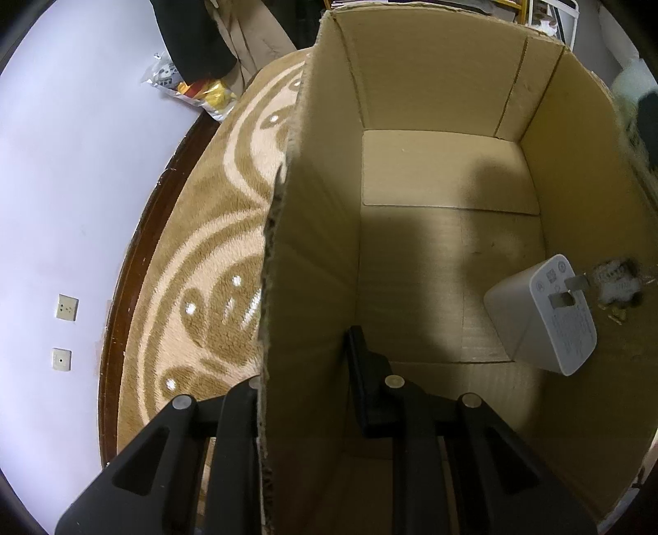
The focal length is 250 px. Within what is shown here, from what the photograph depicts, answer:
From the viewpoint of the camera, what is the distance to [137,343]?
20.9cm

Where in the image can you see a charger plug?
(543, 312)

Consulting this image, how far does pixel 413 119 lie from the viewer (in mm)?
161

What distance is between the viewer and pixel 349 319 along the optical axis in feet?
0.443

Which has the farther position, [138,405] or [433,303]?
[138,405]

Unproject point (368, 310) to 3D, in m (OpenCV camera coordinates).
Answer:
(0.026, 0.025, 0.149)

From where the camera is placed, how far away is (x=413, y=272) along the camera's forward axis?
14.7cm

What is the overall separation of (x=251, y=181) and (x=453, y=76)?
0.191m

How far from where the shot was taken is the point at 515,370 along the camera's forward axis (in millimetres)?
115

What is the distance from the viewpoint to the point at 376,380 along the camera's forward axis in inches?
3.18

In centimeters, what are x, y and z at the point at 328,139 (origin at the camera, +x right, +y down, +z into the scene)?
(0.1, -5.1, 9.0)

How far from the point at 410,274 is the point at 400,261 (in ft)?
0.034

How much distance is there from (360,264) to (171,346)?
0.182 metres

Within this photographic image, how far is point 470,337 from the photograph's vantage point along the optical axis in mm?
129

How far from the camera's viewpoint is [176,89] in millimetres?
610

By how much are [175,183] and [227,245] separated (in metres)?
0.925

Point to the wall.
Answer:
(62, 165)

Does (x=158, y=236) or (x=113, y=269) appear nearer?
(x=113, y=269)

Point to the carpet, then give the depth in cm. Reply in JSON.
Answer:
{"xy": [214, 231], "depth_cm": 21.7}

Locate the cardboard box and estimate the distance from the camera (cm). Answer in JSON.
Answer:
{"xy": [431, 103], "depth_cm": 14.1}

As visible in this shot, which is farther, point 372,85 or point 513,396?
point 372,85
